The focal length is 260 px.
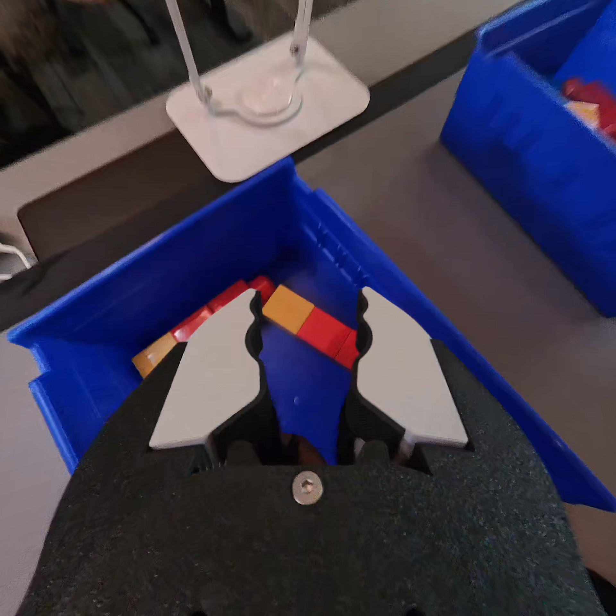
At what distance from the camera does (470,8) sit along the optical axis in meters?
0.38

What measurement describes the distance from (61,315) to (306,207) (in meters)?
0.18

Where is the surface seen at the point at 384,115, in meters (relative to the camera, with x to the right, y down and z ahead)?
(0.097, -0.242, 0.326)

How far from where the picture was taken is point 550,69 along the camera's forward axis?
1.034 feet

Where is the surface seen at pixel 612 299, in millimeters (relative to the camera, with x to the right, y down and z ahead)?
(282, -8, 240)

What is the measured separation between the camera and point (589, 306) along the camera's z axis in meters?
0.26

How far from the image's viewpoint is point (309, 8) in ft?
0.93

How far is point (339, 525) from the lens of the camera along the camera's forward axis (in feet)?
0.15

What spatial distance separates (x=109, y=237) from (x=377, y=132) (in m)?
0.34

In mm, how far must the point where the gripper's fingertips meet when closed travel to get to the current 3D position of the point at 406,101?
341

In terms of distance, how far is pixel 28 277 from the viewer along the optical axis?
27.1 centimetres

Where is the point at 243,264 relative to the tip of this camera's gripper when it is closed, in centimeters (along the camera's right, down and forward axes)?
(-6.2, -3.3, 10.3)

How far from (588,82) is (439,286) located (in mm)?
323

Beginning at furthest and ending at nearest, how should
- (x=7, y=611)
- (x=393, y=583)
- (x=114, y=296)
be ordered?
(x=7, y=611) → (x=114, y=296) → (x=393, y=583)

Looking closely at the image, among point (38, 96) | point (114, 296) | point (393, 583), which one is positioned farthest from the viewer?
point (38, 96)

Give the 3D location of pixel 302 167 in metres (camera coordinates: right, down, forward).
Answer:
(-0.007, -0.166, 0.307)

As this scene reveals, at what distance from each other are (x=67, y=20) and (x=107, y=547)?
2448mm

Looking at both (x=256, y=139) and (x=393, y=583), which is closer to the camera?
(x=393, y=583)

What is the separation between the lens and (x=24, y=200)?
0.30m

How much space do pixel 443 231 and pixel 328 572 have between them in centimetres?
30.9

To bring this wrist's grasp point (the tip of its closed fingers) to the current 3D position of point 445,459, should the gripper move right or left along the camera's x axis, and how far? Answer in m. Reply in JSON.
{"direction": "right", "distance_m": 0.031}

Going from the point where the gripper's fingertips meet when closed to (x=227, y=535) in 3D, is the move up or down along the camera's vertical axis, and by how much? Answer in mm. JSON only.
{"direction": "down", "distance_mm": 47}

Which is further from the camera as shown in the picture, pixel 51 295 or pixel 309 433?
pixel 51 295

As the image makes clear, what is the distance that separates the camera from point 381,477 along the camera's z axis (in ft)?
0.17

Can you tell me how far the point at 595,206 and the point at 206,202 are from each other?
364 millimetres

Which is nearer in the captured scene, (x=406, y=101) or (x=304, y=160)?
(x=304, y=160)

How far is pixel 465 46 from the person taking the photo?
0.36 m
